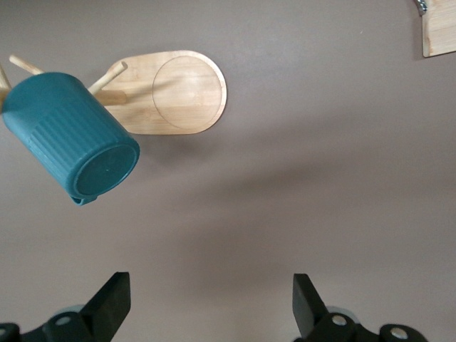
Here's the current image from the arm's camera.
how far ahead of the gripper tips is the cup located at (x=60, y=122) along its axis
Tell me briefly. Close to 8.9 cm.
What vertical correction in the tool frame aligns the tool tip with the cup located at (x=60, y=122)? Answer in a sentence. The cup located at (x=60, y=122) is 10.0 cm up.
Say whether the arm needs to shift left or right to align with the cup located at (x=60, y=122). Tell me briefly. left
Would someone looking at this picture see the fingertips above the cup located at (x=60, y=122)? No.
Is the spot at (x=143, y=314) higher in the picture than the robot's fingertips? No.
